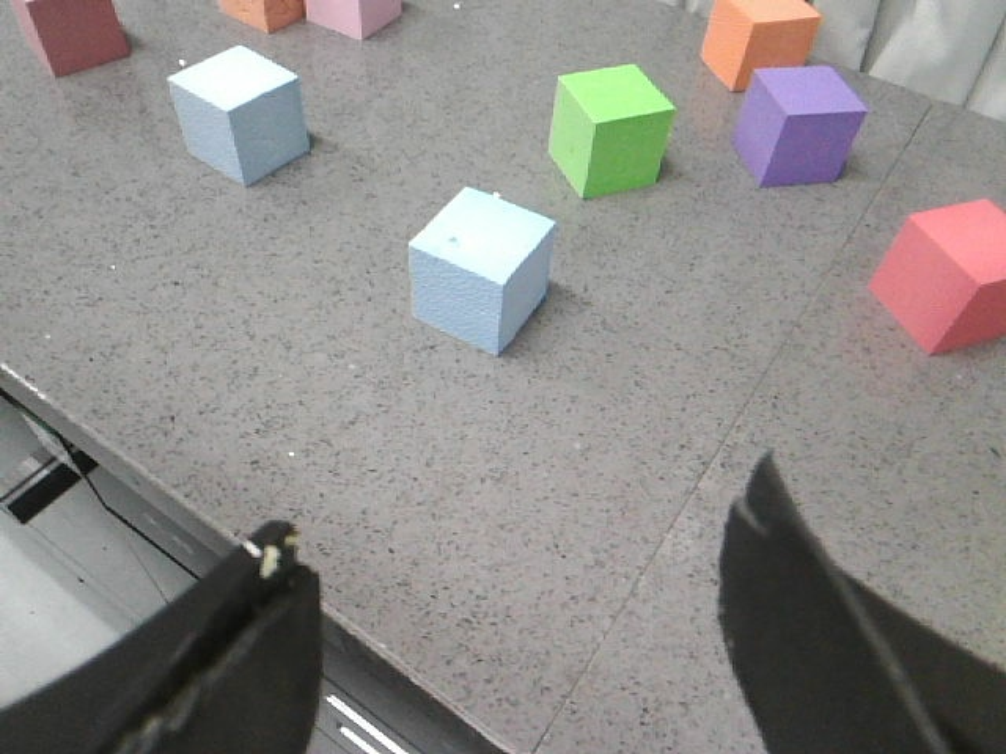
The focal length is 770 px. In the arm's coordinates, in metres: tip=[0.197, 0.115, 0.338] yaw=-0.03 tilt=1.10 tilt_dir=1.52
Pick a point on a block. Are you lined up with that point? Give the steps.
Block: at (480, 259)
Spot straight below the gripper: below the picture
Offset right in the picture ≈ -0.007 m
Offset up in the picture ≈ 0.262 m
Picture right, in the arm's axes = (cos(yaw), sin(yaw)) = (cos(-0.03), sin(-0.03)) = (1.000, -0.030)
Picture up, in the arm's axes = (-sin(yaw), cos(yaw)) = (0.030, 1.000)
Move = offset right · picture right + offset up · picture up = -0.007 · (1.000, -0.030) + 0.262 · (0.030, 1.000) = (0.001, 0.262) m
New position = tip + move = (0.197, 0.115) + (0.001, 0.262) = (0.198, 0.377) m
Distance to move = √(0.001² + 0.262²) = 0.262 m
Lined up (within 0.02 m)? 0.262 ≥ 0.02, so no
